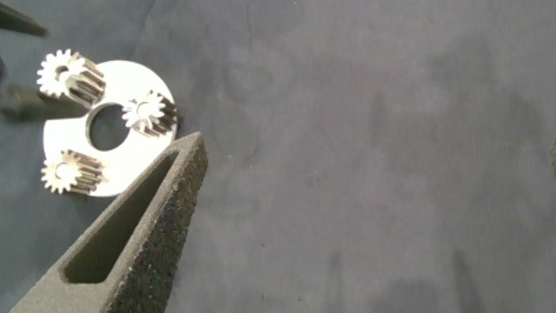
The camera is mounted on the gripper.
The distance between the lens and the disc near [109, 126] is 47 cm.
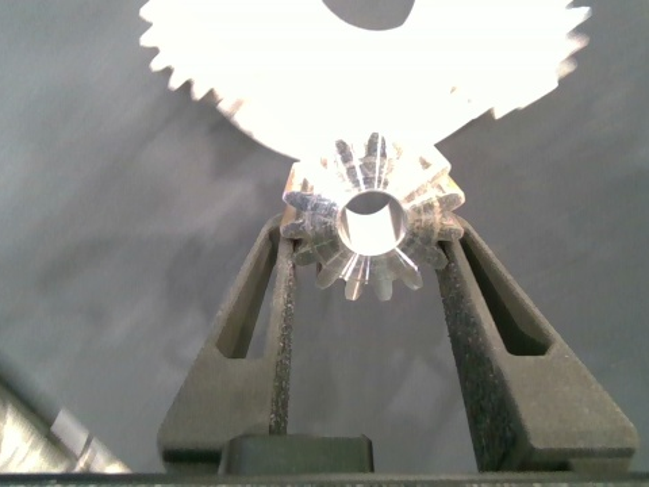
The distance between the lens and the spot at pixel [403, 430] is 22 cm.
